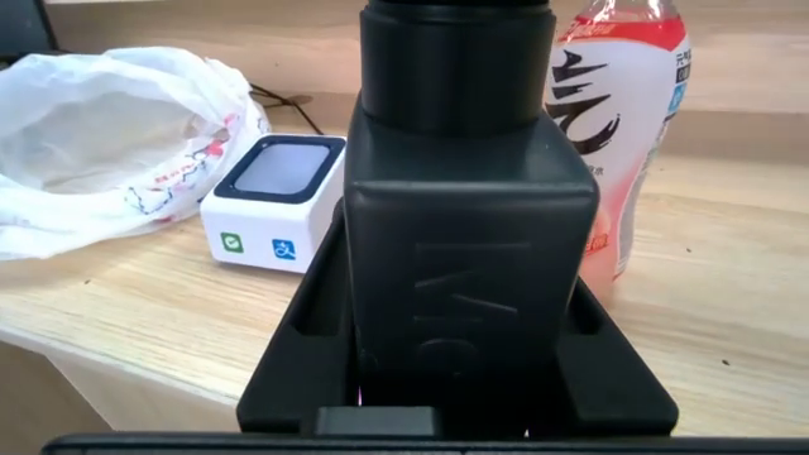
I'm wondering whether the white cube scanner near column 273, row 202 is less wide than 5 centimetres.
Answer:
Nope.
Report the point-to-point distance between the light wooden counter near column 708, row 329 and the black square plastic pump bottle near column 462, row 228. Round it.
Answer:
About 29 centimetres.
How far is the crumpled white plastic shopping bag near column 114, row 120 located from the white cube scanner near column 273, row 202? Round it.
Answer:
About 38 centimetres.
